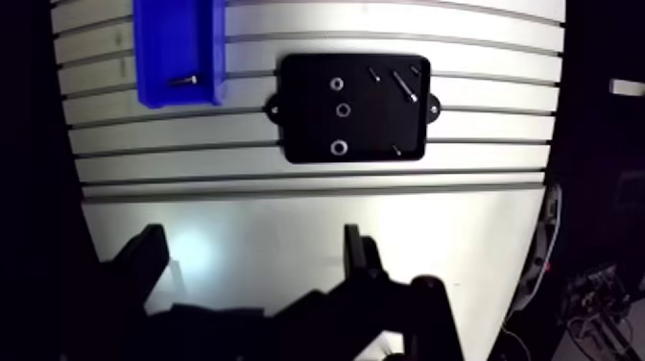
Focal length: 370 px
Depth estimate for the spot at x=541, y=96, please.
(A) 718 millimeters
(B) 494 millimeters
(B)
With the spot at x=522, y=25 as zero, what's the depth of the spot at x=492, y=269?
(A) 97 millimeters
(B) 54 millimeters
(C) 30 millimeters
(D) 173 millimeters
(D)
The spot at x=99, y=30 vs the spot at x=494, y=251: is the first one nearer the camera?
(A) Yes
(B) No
(A)
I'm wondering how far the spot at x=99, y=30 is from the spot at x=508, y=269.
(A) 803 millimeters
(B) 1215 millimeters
(A)
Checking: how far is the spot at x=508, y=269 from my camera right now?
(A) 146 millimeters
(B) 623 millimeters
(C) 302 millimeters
(B)
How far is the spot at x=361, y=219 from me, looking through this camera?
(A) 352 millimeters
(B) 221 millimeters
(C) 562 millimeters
(C)
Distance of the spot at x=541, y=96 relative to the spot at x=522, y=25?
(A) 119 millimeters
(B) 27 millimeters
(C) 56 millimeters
(A)
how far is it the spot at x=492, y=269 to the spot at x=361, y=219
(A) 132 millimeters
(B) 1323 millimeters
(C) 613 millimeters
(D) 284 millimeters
(D)
